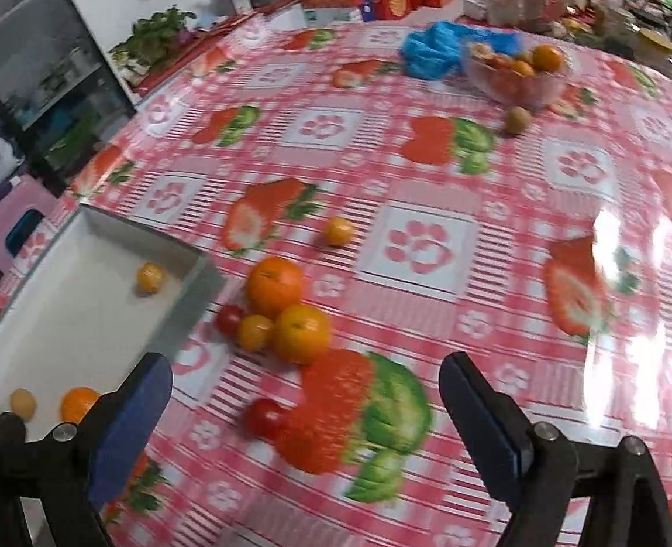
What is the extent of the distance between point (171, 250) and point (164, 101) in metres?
0.287

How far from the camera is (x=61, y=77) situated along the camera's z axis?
0.970 metres

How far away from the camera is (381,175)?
11.47 inches

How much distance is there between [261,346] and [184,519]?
12.4cm

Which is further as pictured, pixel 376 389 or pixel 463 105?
pixel 463 105

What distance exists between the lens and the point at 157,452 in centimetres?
19.5

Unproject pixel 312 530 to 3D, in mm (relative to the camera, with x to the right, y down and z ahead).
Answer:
(-9, 139, 158)

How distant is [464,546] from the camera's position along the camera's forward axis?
0.138m

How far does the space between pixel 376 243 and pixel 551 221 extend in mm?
137

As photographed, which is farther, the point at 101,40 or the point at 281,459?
the point at 101,40

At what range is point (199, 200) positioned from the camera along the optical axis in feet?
1.058

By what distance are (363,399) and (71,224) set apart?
339mm

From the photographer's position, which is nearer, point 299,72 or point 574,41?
point 299,72

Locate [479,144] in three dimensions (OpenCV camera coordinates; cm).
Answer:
(13.1, -11.3, 29.1)

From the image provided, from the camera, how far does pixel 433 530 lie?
0.147 meters

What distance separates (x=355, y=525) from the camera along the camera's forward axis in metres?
0.156

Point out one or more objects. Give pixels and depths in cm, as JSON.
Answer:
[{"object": "small orange", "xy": [340, 231], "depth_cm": 24.9}, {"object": "blue bag", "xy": [436, 47], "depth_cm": 36.6}, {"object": "lone tomato", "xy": [264, 417], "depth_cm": 18.1}, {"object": "brownish fruit", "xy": [518, 120], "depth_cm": 27.6}]

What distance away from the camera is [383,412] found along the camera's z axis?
19.0 cm
